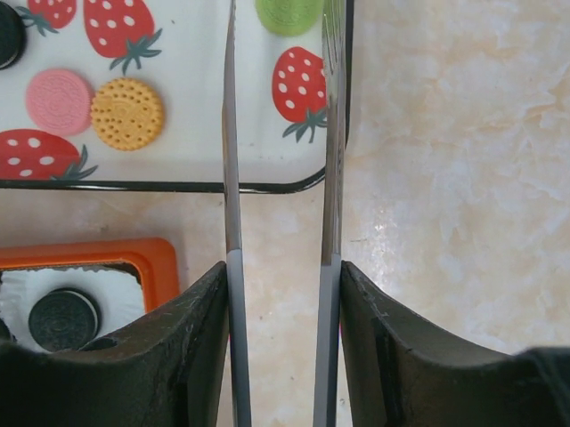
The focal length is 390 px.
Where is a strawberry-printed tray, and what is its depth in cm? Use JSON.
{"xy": [150, 40], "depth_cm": 26.3}
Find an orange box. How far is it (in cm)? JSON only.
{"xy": [148, 253], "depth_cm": 24.0}
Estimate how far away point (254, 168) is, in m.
0.273
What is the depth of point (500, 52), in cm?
27.4
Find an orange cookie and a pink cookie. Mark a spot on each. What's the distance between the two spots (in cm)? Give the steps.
Orange cookie: pixel (127, 106), depth ~ 25.9 cm
Pink cookie: pixel (59, 92), depth ~ 26.2 cm
Offset in the image plane ~ 5.0 cm
Depth offset = 26.2 - 25.9 = 0.3 cm
Distance = sqrt(offset in the image plane**2 + depth offset**2) = sqrt(5.0**2 + 0.3**2) = 5.0 cm
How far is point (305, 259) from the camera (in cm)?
28.7
